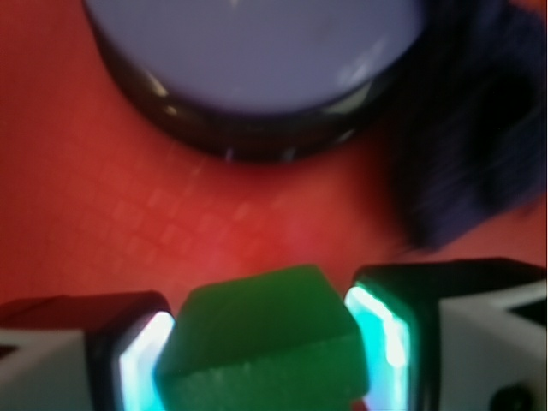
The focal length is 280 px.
Tell me if the spot at pixel (x=342, y=180) is beyond 0.14 m from the camera.
No.
Depth ordering question: the spot at pixel (x=120, y=26) in front of the spot at pixel (x=41, y=185) relative to the camera?
Yes.
What is the depth value of the spot at pixel (x=80, y=136)?
Depth: 0.078 m.
Under 0.05 m from the camera, the spot at pixel (x=64, y=274)?
No.
For this image, determine the depth of the spot at pixel (x=131, y=187).
Close to 0.080 m.
